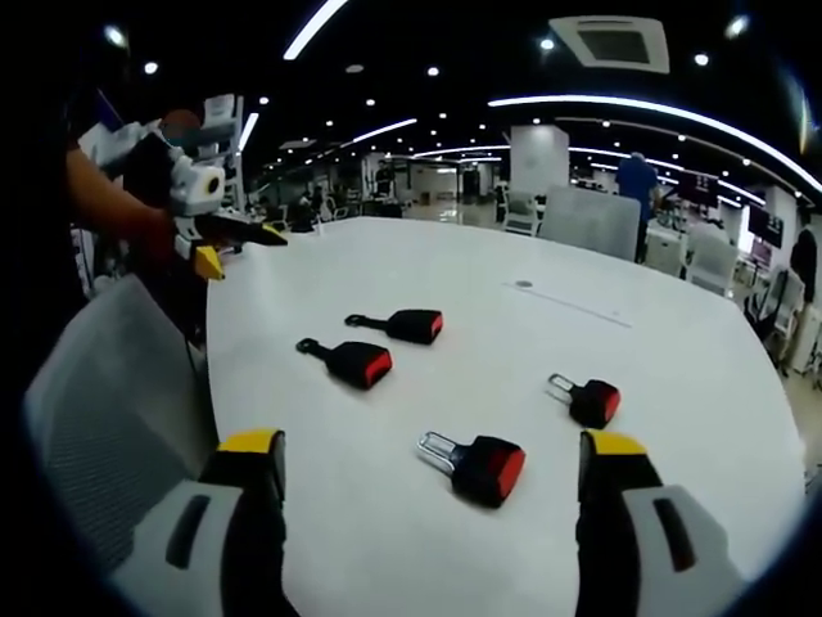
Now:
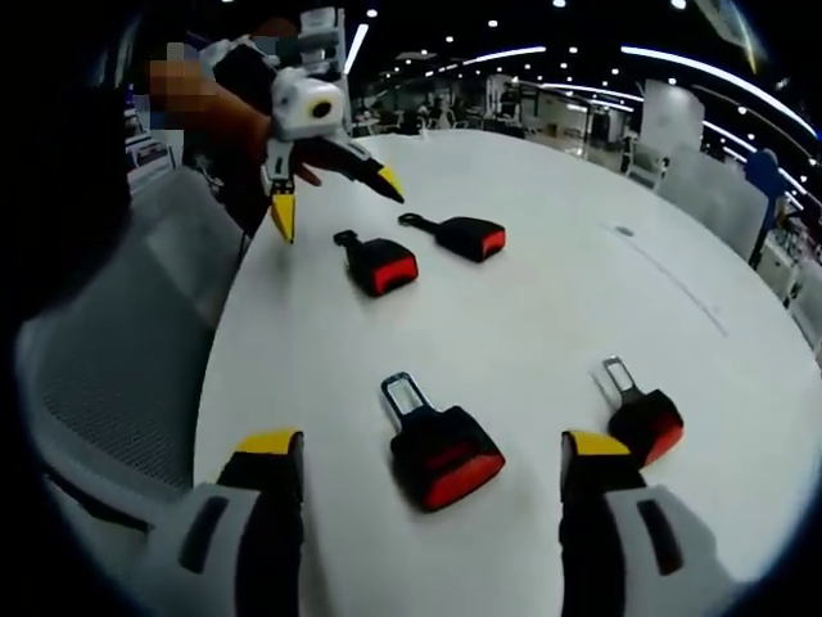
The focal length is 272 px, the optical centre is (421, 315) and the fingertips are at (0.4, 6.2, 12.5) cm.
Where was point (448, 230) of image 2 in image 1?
[397, 324]
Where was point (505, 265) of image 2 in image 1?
[449, 340]
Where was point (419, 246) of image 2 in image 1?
[381, 341]
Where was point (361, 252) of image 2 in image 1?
[336, 356]
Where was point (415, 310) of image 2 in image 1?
[404, 391]
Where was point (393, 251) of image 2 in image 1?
[368, 349]
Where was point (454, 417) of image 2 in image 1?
[483, 441]
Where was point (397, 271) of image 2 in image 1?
[379, 365]
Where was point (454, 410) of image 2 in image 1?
[479, 439]
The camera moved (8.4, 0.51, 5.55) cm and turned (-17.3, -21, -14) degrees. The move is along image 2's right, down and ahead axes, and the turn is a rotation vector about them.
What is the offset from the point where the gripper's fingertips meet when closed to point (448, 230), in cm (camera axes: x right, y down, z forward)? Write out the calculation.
Same point in image 1: (397, 324)
Lens distortion: small
With the camera's turn undone = (397, 324) rotated by (17.3, 21, 14) degrees = (509, 245)
Parallax in x = 509 − 448 = 61 px
Pixels from centre = 509 − 421 = 88 px
Depth = (focal length × move right − pixels from centre × move ahead) / parallax = (272 × 8.4 − 88 × 5.55) / 61 = (2284.8 − 488.4) / 61 = 1796.4 / 61 = 29.4 cm
Right of the camera ≈ 3.1 cm
Down from the camera ≈ -9.4 cm
From the fingertips = (right, down, depth) − fingertips = (3.1, -9.4, 29.4) − (0.4, 6.2, 12.5) = (2.7, -15.6, 16.9) cm
Is that point where the fingertips would close? no
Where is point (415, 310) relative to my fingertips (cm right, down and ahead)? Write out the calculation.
Same point in image 1: (404, 391)
Lens distortion: small
With the camera's turn undone = (404, 391) rotated by (17.3, 21, 14) degrees = (497, 314)
Parallax in x = 497 − 415 = 82 px
Pixels from centre = 497 − 421 = 76 px
Depth = (focal length × move right − pixels from centre × move ahead) / parallax = (272 × 8.4 − 76 × 5.55) / 82 = (2284.8 − 421.8) / 82 = 1863 / 82 = 22.7 cm
Right of the camera = (x − centre x) × depth / focal length = (415 − 421) × 22.7 / 272 = -0.5 cm
Down from the camera = (y − centre y) × depth / focal length = (310 − 315) × 22.7 / 272 = -0.4 cm
From the fingertips = (right, down, depth) − fingertips = (-0.5, -0.4, 22.7) − (0.4, 6.2, 12.5) = (-0.9, -6.6, 10.2) cm
Is that point where the fingertips would close? no
